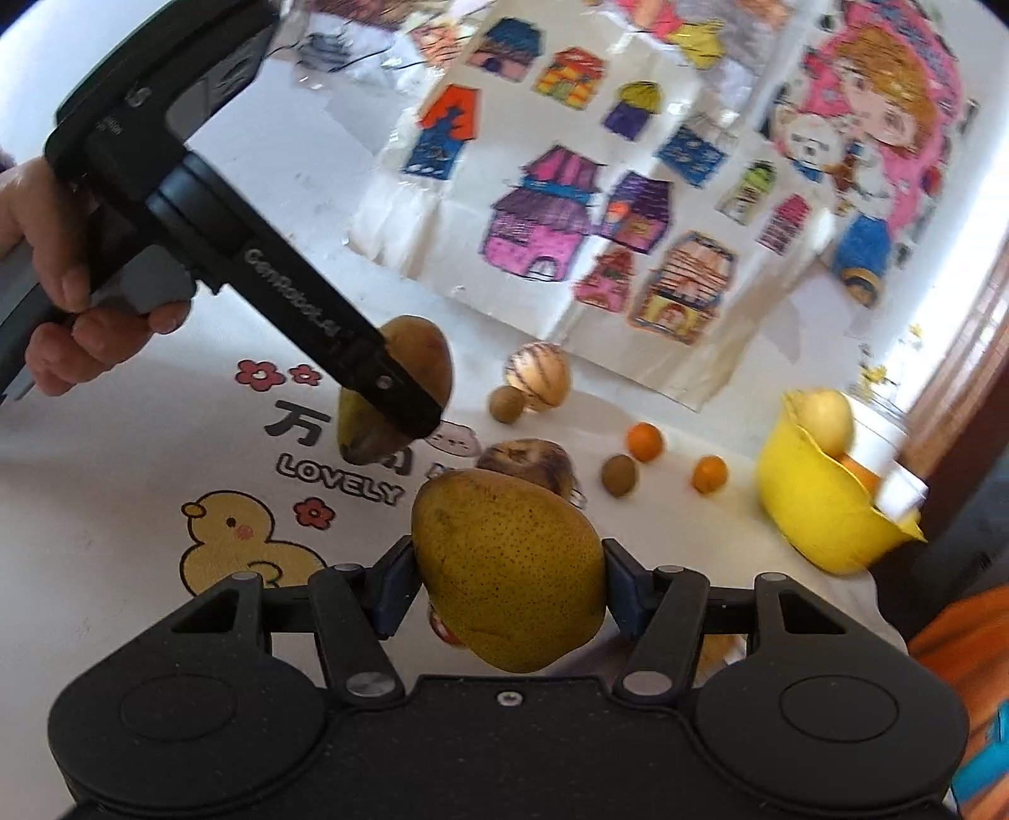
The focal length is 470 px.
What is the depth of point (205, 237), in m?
0.10
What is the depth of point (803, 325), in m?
0.41
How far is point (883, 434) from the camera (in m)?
0.33
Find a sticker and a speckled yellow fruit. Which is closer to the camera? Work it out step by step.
Sticker: at (541, 223), depth ≈ 34.1 cm
Speckled yellow fruit: at (513, 568), depth ≈ 10.9 cm
Comparison: 10.9 < 34.1
Closer to the camera: speckled yellow fruit
